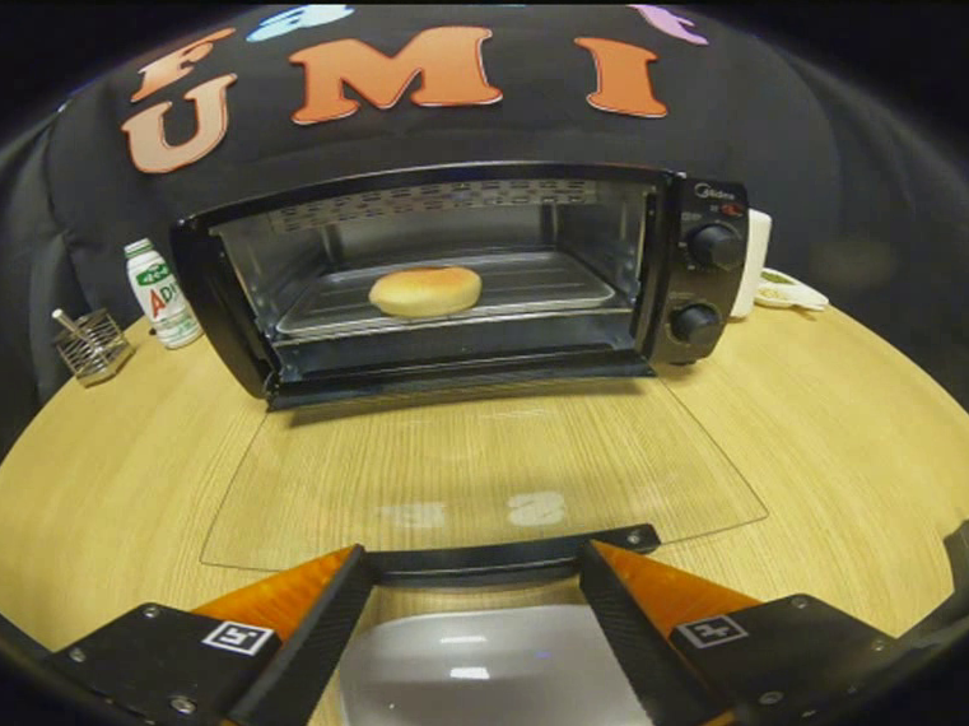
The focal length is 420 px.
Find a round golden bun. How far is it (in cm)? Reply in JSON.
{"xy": [424, 292], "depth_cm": 23.8}
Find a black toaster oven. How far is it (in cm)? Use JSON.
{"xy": [711, 210], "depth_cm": 20.4}
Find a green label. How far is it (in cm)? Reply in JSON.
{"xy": [155, 277], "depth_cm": 41.4}
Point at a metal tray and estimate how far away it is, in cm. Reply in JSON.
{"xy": [539, 287], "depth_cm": 31.1}
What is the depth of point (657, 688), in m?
0.068
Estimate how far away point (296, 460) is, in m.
0.271
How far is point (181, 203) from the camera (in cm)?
70.1
